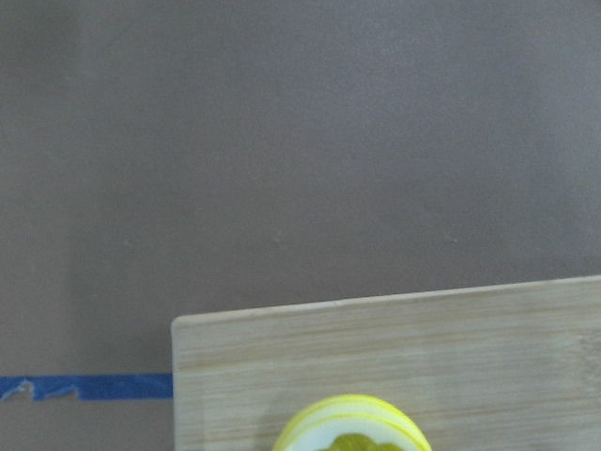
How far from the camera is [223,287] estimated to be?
0.187 metres

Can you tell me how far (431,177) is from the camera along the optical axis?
0.633 feet

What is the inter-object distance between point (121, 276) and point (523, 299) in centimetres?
16.5

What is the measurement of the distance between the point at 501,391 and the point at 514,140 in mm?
107

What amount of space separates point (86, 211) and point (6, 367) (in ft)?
0.244

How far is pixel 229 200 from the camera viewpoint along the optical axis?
7.67 inches

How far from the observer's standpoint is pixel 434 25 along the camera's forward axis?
206mm

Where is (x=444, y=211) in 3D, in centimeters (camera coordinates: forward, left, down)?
(19.0, -6.2, -0.5)

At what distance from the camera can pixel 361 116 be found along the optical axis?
199mm

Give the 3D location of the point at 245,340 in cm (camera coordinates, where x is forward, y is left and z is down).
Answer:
(16.7, 2.2, 4.5)

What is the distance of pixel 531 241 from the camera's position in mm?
185

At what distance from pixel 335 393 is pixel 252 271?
61 mm

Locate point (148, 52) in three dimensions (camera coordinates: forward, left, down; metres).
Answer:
(0.210, 0.074, -0.083)

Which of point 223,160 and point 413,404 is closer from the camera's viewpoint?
point 413,404

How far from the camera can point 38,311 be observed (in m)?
0.189

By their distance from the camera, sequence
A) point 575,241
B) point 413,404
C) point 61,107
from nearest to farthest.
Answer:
point 413,404, point 575,241, point 61,107

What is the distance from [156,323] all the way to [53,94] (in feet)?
0.398

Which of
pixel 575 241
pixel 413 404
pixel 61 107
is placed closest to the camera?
pixel 413 404

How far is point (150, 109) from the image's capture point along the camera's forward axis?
20.5 cm

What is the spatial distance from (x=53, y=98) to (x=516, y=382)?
0.235 m

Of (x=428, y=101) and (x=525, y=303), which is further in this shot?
(x=428, y=101)

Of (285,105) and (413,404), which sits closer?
(413,404)

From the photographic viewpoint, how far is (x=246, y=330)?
0.167 meters
